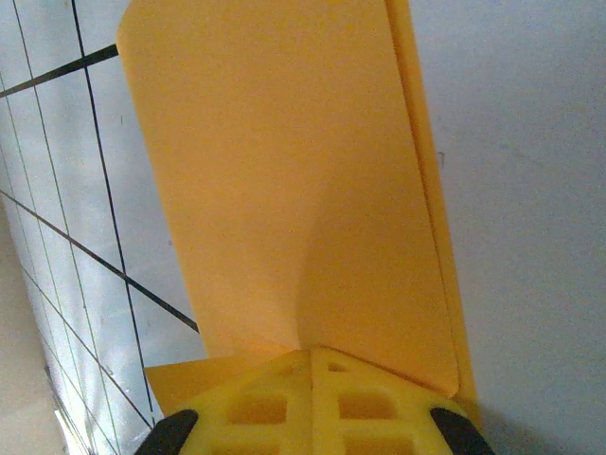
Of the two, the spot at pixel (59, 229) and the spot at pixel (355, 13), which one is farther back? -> the spot at pixel (59, 229)
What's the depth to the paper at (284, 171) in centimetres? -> 8.6 cm
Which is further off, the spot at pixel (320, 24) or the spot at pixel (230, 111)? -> the spot at pixel (230, 111)
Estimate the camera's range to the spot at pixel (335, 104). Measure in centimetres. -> 7.1 cm
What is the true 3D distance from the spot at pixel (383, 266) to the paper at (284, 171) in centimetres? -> 3.1 cm
